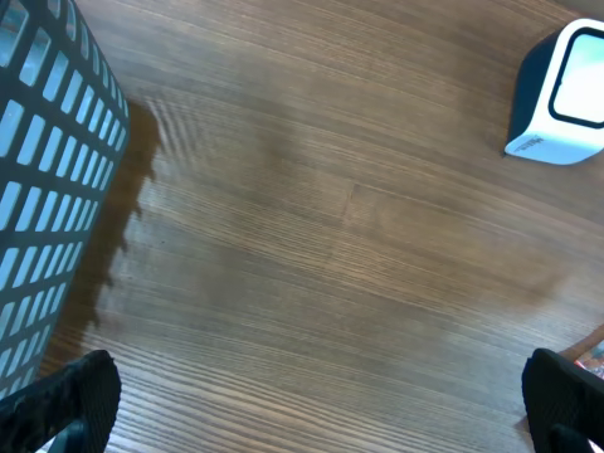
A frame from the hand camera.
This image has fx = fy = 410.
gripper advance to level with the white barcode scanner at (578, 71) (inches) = 13.4
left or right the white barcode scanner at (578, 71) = right
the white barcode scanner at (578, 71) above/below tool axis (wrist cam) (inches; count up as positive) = 1.5
